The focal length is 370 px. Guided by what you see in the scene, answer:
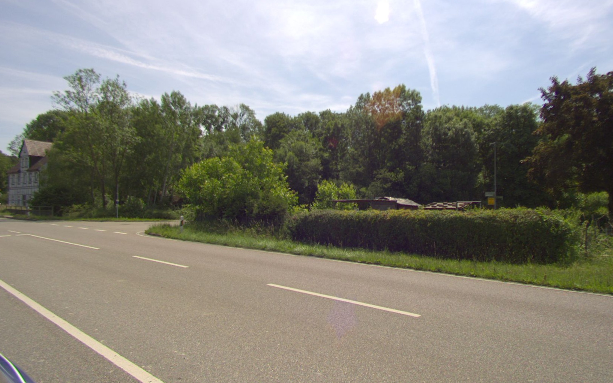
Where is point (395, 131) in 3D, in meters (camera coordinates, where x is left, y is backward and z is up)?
(-12.77, -53.44, 8.41)

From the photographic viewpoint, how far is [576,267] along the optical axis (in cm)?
890

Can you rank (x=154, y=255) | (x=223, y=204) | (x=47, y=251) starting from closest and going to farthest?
(x=154, y=255) → (x=47, y=251) → (x=223, y=204)

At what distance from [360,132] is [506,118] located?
20458mm

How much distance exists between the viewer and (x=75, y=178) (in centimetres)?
5515

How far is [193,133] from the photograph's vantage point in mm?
46474

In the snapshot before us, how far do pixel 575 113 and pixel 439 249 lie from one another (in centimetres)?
2207

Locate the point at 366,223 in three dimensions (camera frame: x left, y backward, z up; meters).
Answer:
(-2.27, -14.05, -1.19)

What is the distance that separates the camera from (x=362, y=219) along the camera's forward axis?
14235mm

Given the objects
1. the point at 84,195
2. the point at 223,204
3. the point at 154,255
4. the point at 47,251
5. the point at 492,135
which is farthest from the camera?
the point at 492,135

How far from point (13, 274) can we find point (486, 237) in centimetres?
1204

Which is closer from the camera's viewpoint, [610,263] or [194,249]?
[610,263]

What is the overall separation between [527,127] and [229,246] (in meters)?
48.9

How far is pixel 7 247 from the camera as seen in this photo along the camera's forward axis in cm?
1426

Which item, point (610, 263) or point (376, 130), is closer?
point (610, 263)

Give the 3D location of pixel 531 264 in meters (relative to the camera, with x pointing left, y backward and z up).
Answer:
(-5.52, -8.96, -1.75)

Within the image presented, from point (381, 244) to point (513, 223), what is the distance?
460 cm

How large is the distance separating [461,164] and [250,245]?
51.9 metres

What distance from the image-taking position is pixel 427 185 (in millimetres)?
46548

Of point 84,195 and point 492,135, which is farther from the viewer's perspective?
point 492,135

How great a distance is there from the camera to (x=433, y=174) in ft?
153

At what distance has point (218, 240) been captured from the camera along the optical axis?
50.1ft

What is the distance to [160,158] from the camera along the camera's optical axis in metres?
43.5
